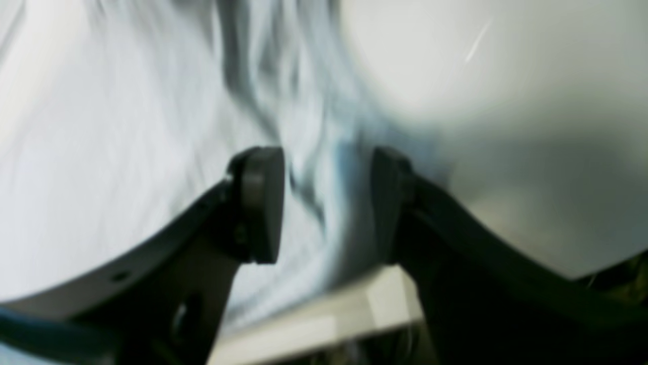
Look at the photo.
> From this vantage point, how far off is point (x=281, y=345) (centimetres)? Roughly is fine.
20
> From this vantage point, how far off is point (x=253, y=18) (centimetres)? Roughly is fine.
20
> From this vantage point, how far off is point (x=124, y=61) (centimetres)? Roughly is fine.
26
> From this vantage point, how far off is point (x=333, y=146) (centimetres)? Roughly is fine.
18
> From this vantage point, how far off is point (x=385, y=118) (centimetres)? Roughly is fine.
17
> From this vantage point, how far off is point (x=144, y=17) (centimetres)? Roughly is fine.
25
